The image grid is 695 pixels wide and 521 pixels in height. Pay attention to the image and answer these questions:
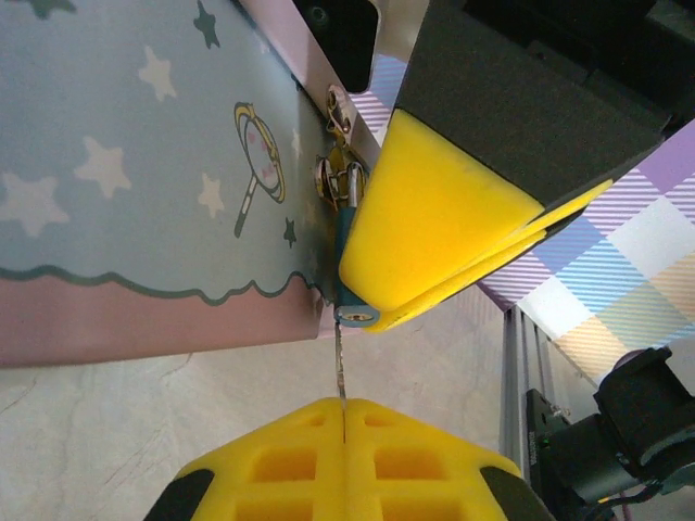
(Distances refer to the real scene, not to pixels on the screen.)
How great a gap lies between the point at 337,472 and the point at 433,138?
6.4cm

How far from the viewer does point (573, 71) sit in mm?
81

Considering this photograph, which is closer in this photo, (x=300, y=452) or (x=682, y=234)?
(x=300, y=452)

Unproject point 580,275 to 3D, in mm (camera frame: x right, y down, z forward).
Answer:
(364, 20, 644)

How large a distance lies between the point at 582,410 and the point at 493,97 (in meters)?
0.606

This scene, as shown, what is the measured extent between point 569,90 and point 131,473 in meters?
0.204

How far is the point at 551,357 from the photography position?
0.623 m

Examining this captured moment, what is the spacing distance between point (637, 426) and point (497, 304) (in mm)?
366

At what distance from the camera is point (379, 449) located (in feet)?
0.231

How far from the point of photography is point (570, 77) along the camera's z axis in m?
0.081

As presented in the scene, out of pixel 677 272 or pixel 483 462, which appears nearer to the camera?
pixel 483 462

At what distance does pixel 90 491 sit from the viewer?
0.165 meters

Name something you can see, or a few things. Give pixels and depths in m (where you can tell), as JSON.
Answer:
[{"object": "padlock", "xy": [350, 306], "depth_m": 0.099}, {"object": "tin", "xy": [131, 163]}]

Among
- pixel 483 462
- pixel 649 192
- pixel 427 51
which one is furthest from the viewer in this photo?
pixel 649 192

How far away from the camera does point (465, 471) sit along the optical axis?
0.063 meters

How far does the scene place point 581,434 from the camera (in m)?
0.378

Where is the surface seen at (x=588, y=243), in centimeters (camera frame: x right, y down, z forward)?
(36.5, -2.7, 62.5)

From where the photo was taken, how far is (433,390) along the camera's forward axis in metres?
0.370
